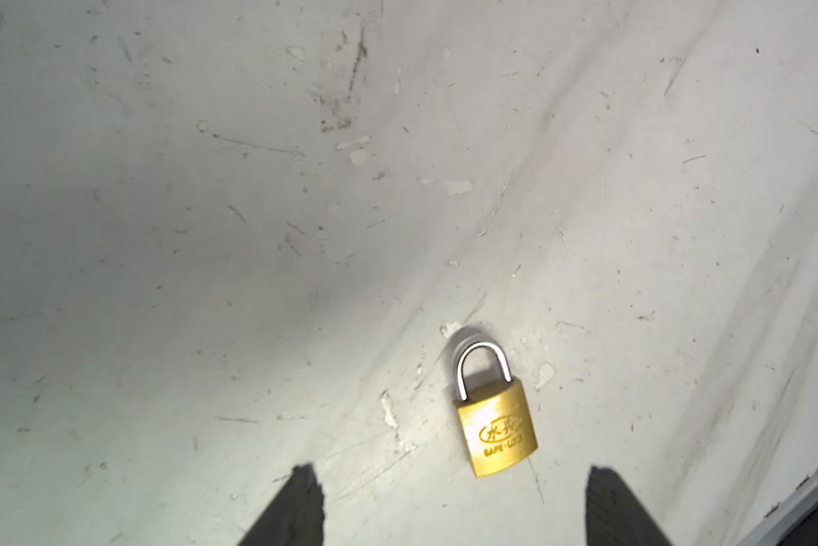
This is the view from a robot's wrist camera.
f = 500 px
(1) Please report the distance between the lens and the brass padlock at (494, 427). [cm]
Solution: Depth: 17 centimeters.
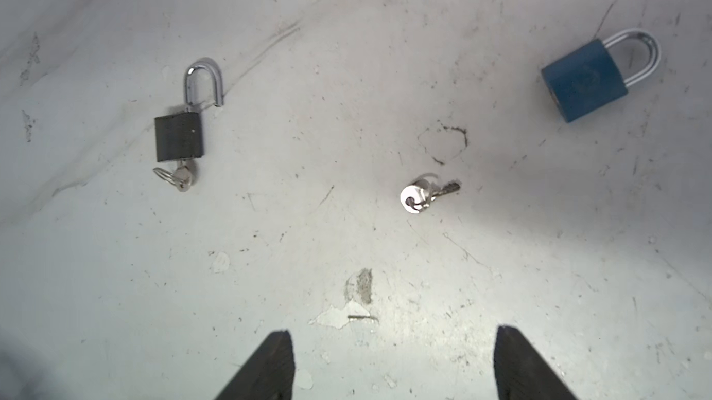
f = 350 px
(2) Please report the distance between the lens and the loose key at (419, 195). [cm]
Solution: Depth: 18 centimeters.
